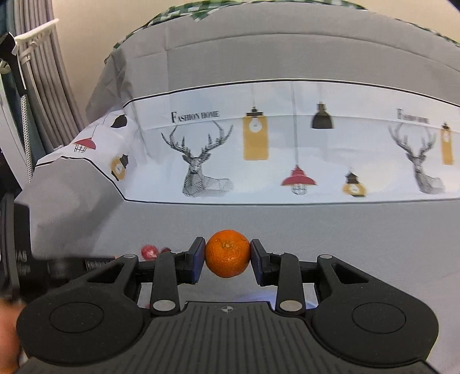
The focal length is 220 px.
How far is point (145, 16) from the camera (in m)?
0.539
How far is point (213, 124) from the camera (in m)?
0.532
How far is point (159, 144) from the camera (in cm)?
56.8
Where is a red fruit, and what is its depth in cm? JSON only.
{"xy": [149, 251], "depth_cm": 36.3}
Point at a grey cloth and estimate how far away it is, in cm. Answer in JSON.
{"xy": [406, 244], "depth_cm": 30.6}
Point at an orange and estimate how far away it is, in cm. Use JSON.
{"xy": [227, 253], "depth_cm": 13.5}
